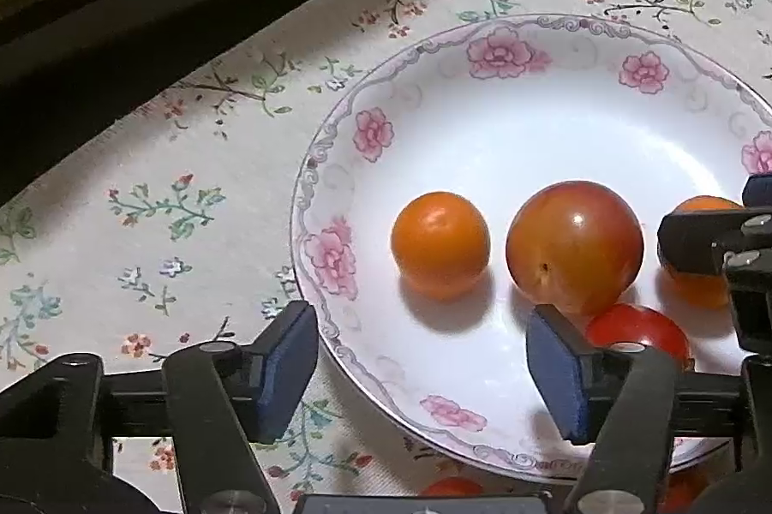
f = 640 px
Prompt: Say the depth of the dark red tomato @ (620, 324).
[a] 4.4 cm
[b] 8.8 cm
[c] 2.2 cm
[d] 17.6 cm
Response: d

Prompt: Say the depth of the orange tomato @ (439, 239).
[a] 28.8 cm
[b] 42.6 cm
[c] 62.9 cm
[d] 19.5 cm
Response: d

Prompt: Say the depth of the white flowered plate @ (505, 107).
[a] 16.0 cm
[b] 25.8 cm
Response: b

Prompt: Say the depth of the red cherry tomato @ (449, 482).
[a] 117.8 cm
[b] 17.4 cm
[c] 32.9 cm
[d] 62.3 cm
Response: b

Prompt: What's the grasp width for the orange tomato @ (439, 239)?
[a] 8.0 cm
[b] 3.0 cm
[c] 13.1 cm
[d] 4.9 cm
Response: b

